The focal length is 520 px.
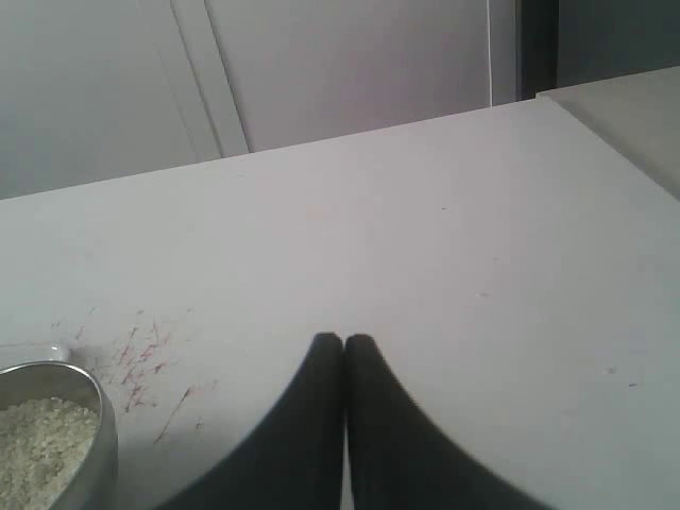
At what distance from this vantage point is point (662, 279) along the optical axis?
1.299 ft

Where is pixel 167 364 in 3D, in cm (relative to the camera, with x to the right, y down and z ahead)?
(-13.4, 10.4, 41.3)

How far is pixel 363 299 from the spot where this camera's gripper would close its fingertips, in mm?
321

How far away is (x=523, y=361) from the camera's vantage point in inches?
13.84

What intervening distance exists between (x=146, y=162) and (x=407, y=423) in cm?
116.1

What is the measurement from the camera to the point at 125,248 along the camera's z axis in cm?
59.1

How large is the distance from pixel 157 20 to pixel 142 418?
33.72 inches

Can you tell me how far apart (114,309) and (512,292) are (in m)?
0.354

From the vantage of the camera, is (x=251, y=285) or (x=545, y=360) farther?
(x=251, y=285)

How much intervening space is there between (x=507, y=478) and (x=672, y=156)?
1.414 feet

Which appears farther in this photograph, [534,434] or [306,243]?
[306,243]

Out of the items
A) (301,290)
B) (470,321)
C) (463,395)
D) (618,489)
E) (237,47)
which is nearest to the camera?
(618,489)

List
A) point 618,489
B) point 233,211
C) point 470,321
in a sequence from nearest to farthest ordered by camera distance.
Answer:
point 618,489 → point 470,321 → point 233,211

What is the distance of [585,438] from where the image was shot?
29.7 centimetres

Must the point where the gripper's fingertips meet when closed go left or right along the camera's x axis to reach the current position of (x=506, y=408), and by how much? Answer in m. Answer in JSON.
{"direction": "right", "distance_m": 0.101}

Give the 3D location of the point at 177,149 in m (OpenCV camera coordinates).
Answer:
(-0.346, -0.178, 1.132)

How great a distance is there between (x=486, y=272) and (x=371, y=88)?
28.64 inches

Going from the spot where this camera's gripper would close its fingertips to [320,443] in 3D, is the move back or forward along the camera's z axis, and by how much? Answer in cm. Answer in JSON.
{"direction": "back", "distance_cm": 4.7}

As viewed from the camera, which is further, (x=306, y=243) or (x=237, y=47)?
(x=237, y=47)

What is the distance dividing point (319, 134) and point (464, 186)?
0.603m

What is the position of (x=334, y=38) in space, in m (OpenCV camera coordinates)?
(-0.009, -0.380, 1.033)

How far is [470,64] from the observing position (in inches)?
42.52

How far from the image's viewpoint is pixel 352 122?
1.120m

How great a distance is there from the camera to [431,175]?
0.613 meters

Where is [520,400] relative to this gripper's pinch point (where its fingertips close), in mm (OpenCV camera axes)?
(111, 70, 206)

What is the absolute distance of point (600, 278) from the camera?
0.409 m

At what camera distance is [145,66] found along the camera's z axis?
1045 mm
